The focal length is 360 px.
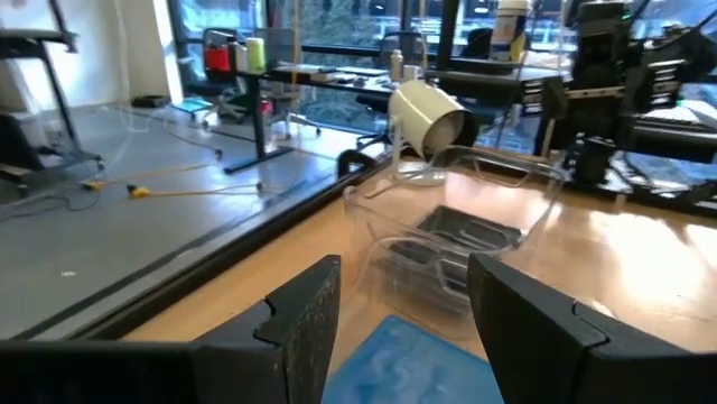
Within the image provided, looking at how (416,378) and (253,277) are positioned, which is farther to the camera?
(253,277)

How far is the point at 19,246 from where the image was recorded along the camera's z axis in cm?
184.9

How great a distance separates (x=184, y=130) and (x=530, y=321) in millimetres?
4159

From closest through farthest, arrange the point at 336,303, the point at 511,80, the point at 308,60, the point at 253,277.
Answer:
the point at 336,303, the point at 253,277, the point at 511,80, the point at 308,60

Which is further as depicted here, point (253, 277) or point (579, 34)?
point (579, 34)

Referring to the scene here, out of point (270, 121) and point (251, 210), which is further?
point (270, 121)

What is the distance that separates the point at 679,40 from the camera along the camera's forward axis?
0.475 m

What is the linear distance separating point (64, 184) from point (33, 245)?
818 mm

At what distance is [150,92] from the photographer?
13.762ft

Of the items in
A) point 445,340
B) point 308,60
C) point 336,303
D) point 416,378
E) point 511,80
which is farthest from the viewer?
point 308,60

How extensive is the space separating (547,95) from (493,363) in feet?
1.727

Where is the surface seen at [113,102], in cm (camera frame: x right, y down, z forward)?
(-276.6, -114.6, 400.6)

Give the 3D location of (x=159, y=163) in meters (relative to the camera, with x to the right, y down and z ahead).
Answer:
(-1.633, -0.341, 2.914)

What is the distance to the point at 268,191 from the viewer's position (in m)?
2.530

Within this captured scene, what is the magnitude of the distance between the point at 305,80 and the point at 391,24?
4.934ft

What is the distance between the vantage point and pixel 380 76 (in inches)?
85.21

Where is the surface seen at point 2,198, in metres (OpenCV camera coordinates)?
(-2.276, -0.047, 2.279)

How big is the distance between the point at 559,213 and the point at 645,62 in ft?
0.772

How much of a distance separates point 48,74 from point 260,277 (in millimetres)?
3067

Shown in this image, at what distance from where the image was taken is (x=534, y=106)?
531 mm

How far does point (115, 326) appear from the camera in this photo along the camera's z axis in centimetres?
32.1

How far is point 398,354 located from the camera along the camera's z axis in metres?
0.296

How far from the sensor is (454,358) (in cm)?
29.0
